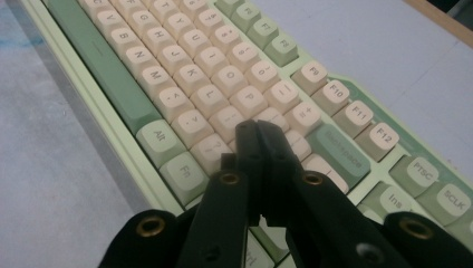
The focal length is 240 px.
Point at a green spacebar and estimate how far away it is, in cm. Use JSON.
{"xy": [136, 111], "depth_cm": 12.9}
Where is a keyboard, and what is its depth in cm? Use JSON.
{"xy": [183, 67], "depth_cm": 14.7}
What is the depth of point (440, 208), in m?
0.125
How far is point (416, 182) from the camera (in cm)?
12.9
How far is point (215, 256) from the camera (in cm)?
5.1
